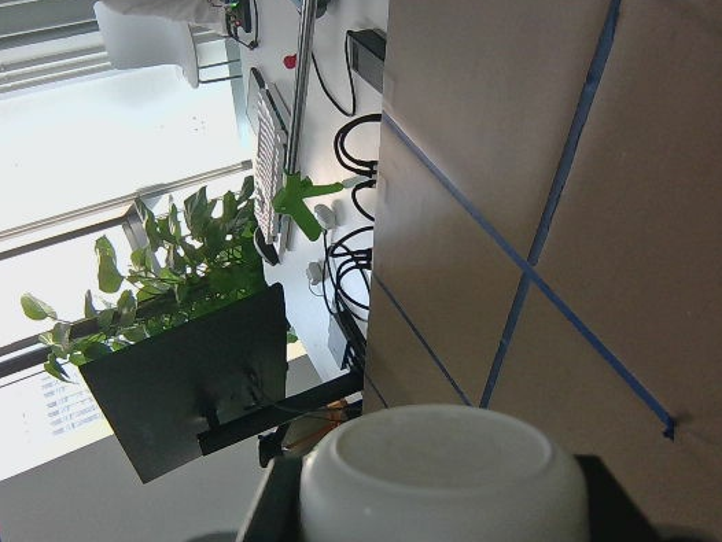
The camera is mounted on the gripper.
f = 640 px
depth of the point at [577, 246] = 17.6 inches
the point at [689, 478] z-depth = 16.8 inches
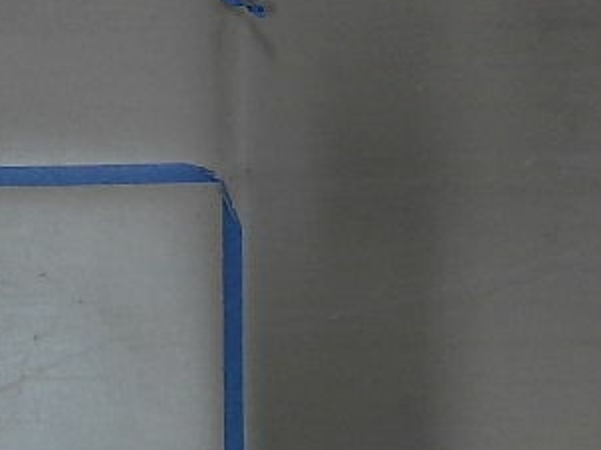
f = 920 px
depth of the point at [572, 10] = 18.5 inches
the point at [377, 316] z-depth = 18.7 inches
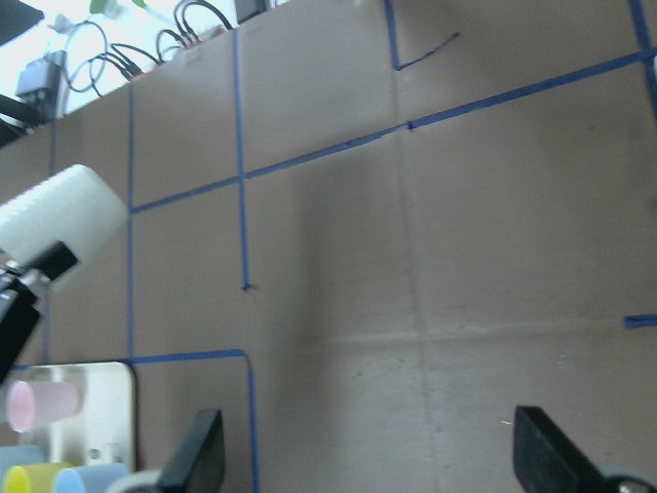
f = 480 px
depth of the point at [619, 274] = 16.7 inches
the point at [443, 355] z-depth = 19.5 inches
